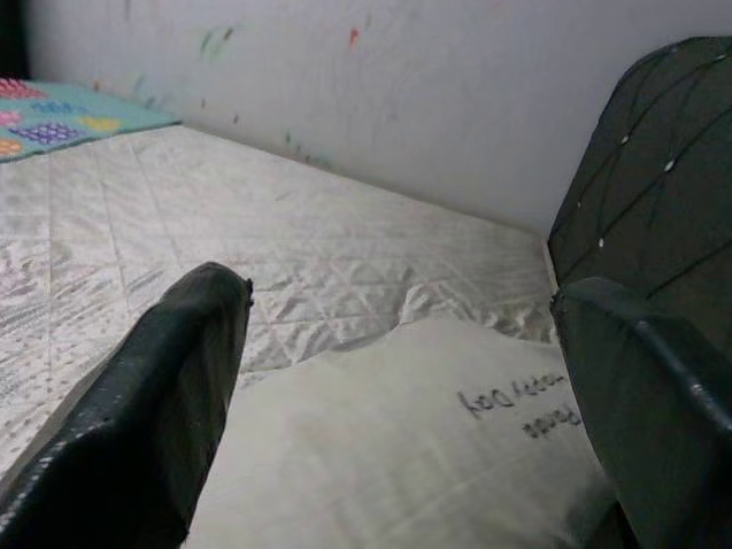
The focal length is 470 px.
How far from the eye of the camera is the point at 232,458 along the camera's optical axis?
346mm

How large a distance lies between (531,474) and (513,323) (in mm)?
544

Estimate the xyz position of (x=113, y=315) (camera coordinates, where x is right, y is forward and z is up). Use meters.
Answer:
(-0.363, 0.676, -0.059)

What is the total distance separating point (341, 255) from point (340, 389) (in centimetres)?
58.9

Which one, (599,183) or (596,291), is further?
(599,183)

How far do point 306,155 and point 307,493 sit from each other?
4.194 ft

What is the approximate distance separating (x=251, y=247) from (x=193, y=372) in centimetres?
89.1

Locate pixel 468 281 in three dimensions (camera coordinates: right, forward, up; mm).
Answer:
(222, 1021, -17)

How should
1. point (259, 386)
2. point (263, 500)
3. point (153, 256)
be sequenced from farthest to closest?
point (153, 256), point (259, 386), point (263, 500)

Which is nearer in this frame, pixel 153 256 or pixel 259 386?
pixel 259 386

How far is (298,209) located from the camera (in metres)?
1.148

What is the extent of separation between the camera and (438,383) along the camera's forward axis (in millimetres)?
451

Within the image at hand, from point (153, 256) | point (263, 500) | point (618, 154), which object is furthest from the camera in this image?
point (618, 154)

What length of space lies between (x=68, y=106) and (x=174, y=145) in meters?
0.375

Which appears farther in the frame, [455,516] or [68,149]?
[68,149]

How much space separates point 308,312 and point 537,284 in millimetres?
566

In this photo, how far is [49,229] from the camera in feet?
2.735

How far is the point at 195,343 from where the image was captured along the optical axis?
6.9 cm

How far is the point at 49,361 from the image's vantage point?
1.899ft

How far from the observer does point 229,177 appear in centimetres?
122.3

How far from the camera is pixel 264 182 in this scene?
1256mm

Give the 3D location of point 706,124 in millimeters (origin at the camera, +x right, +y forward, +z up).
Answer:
(487, 672, 215)

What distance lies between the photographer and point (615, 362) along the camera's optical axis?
79 mm
